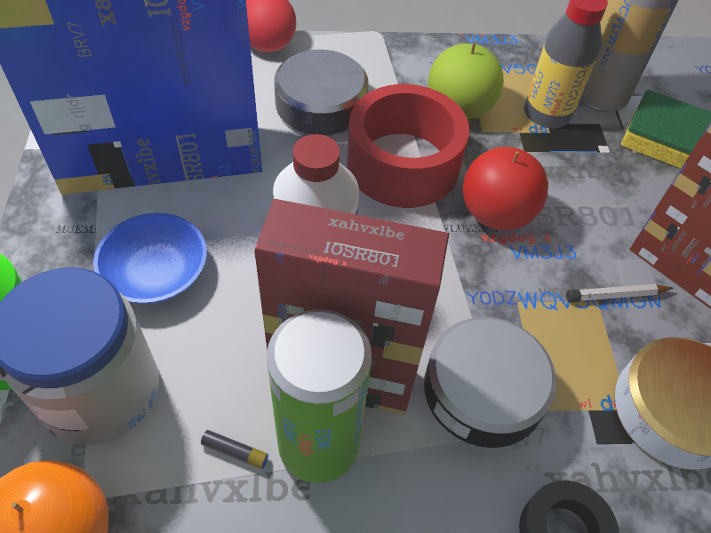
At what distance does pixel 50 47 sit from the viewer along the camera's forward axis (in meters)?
0.45

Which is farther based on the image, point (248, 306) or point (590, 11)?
point (590, 11)

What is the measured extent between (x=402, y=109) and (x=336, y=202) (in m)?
0.18

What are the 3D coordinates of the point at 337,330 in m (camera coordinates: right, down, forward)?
(-0.009, 0.033, 0.348)

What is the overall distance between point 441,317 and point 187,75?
257 millimetres

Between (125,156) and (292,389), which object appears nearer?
(292,389)

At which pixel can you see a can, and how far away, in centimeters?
[319, 91], 59.7 centimeters

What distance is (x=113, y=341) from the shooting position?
38.0cm

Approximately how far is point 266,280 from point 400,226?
77mm

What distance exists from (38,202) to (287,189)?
24.0cm

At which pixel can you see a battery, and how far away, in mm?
[235,449], 436 mm

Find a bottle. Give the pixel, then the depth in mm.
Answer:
(565, 64), 577 mm

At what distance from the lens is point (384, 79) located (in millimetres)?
663

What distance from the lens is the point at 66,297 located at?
393mm

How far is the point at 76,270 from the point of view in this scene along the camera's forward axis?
1.326 feet

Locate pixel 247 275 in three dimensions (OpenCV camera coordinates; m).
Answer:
(-0.083, 0.007, 0.525)

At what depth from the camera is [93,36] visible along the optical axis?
0.45 metres

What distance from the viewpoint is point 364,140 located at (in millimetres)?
547

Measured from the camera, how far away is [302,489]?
43.4cm

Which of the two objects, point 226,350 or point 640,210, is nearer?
point 226,350

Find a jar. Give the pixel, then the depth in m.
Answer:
[76, 355], 0.372 m
